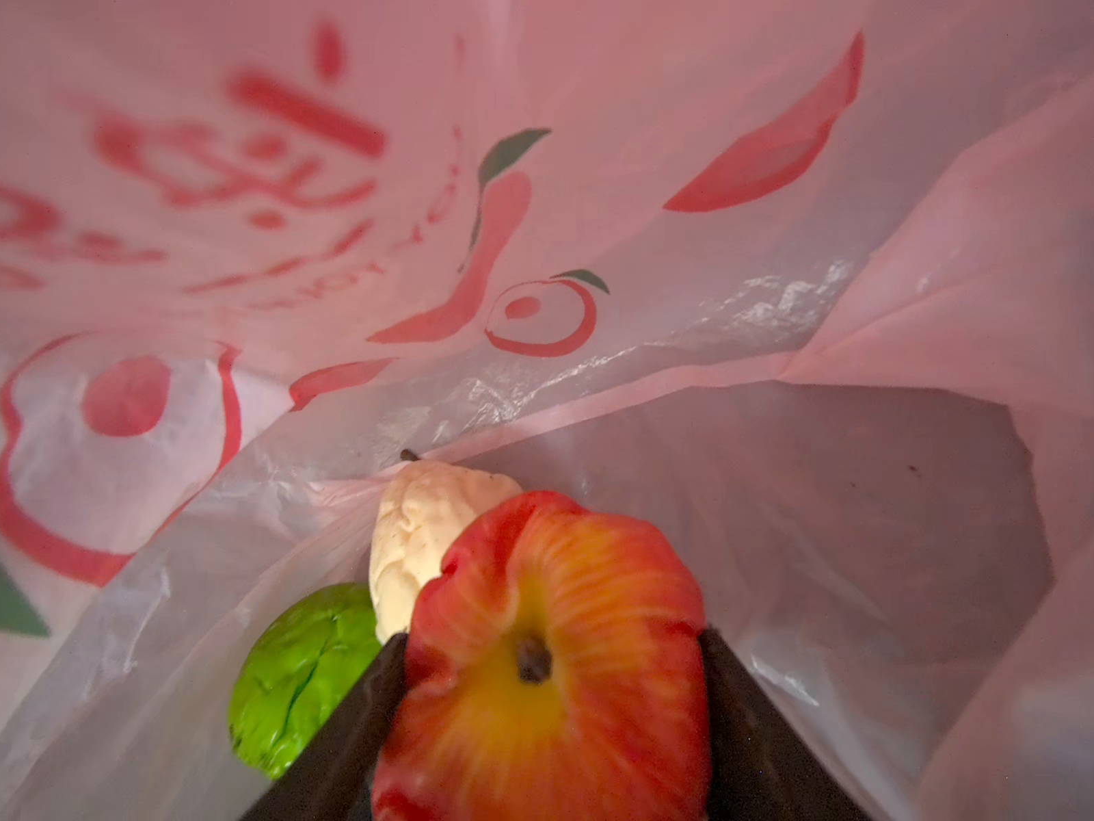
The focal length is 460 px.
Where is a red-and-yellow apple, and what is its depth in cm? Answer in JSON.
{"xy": [551, 720], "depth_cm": 7.0}
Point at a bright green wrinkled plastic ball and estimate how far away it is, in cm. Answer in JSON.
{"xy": [314, 651], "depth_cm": 17.3}
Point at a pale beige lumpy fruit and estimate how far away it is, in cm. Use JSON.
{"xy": [437, 494], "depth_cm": 17.1}
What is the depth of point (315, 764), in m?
0.064
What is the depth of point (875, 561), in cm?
13.8
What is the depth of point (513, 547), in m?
0.087
